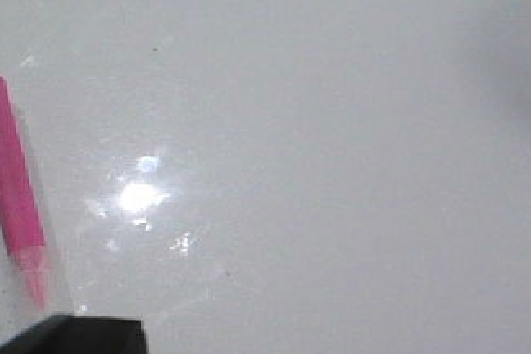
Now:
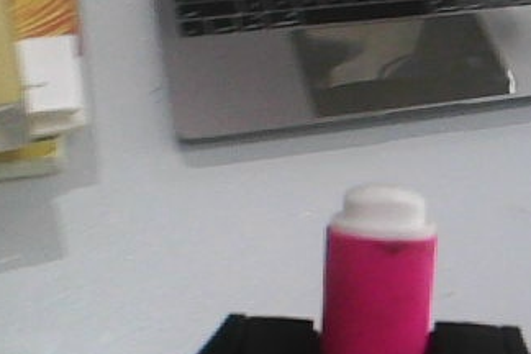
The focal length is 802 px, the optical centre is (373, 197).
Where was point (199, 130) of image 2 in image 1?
out of view
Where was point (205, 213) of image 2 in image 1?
out of view
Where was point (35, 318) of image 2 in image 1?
out of view
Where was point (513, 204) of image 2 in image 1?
out of view
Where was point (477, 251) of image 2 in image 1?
out of view
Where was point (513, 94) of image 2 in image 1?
out of view
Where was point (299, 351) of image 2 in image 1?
on the gripper
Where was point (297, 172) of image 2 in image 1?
out of view
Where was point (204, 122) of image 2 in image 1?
out of view
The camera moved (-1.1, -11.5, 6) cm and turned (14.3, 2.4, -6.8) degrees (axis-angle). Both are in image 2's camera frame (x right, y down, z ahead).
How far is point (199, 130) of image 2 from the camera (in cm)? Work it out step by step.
In image 1: out of view, so can't triangulate
Estimated depth ~ 47.4 cm
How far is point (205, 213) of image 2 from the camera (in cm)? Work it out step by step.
In image 1: out of view, so can't triangulate
Estimated depth ~ 44.5 cm
